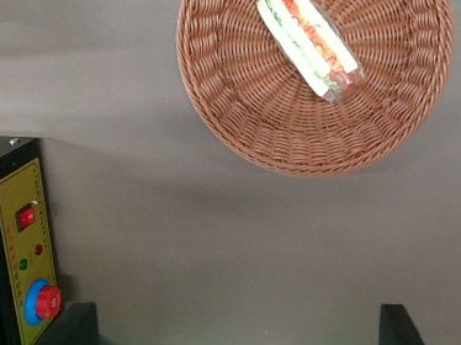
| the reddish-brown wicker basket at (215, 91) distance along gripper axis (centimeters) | 40.8 |
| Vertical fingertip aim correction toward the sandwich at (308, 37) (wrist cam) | up |
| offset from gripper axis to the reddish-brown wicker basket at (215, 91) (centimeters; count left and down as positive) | [5.9, -6.3] |
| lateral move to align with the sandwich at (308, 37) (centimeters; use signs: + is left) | -4.4 |
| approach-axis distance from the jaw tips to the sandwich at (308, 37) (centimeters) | 32.8 |
